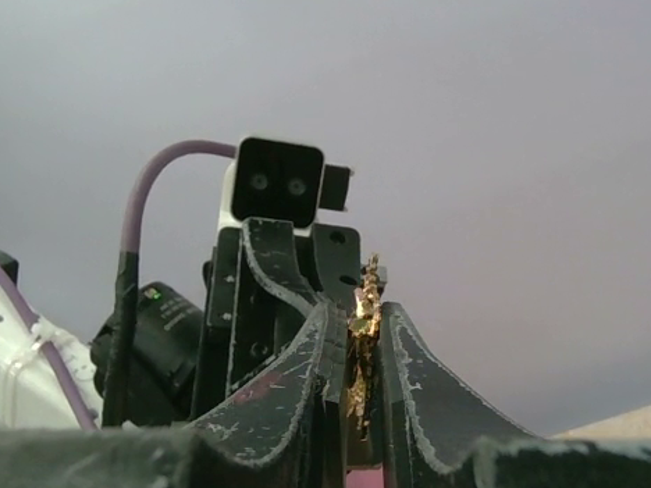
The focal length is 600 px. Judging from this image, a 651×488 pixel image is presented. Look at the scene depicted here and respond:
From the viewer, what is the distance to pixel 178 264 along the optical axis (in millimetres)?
696

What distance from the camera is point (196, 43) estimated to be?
0.64m

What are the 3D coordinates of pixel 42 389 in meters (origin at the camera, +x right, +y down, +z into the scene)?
(-0.165, 0.086, 0.369)

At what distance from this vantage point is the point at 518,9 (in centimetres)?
61.4

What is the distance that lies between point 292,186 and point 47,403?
0.21 metres

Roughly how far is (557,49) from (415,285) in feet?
0.99

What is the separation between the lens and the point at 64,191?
0.69 m

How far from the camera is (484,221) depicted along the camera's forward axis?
667mm

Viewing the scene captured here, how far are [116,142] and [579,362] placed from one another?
587 millimetres

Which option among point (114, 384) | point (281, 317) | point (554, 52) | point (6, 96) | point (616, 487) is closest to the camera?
point (616, 487)

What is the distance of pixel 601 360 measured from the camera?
695 mm

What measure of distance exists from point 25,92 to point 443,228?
1.556 ft

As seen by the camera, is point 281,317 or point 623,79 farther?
point 623,79

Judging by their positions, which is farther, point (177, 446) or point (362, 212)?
point (362, 212)

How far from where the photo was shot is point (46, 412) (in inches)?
14.64

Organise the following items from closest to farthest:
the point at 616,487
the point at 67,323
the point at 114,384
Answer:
the point at 616,487 → the point at 114,384 → the point at 67,323

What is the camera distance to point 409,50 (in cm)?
63.1

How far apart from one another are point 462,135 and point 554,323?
0.810 feet

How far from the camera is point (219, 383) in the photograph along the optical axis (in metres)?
0.24

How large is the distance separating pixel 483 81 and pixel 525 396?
37.5 centimetres

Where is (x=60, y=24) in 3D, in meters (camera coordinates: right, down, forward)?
(-0.275, -0.230, 0.647)

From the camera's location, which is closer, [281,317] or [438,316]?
[281,317]

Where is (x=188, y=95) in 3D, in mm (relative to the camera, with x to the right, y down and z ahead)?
(-144, -159, 655)
